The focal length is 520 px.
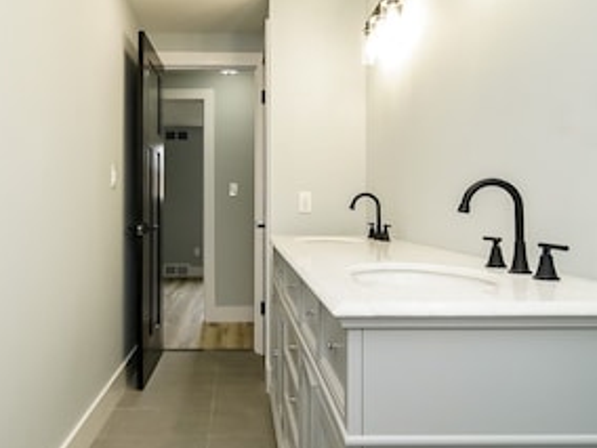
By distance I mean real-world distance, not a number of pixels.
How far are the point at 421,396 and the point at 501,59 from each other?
1091mm

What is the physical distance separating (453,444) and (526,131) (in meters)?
0.91

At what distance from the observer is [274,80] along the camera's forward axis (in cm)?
309

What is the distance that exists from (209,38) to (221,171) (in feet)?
4.62

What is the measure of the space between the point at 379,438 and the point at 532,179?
873 mm

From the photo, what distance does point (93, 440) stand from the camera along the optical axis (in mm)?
2360

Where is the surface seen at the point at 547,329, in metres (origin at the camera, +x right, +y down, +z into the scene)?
(0.40, 0.17, 0.91)

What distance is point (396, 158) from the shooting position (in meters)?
2.59

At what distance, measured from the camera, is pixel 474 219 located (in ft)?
5.84

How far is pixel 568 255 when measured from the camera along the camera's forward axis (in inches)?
51.1

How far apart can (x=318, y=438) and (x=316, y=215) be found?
199 centimetres

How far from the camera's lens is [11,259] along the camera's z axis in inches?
60.5

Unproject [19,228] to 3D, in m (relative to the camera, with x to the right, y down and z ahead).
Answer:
(-0.91, 0.01, 1.60)

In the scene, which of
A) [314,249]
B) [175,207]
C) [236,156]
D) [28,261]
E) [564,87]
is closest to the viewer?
[564,87]

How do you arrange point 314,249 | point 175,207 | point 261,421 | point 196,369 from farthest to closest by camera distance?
point 175,207 > point 196,369 > point 261,421 > point 314,249

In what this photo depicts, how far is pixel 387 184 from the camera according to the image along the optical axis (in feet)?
8.96

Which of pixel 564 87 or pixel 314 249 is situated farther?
pixel 314 249

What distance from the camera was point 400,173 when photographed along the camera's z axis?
2.53 m

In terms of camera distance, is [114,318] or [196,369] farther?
[196,369]

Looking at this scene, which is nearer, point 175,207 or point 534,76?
point 534,76

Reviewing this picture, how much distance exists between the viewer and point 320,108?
3.13 metres

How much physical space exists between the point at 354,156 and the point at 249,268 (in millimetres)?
2122

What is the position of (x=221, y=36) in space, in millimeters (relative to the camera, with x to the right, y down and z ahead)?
(-601, -1418, 3857)
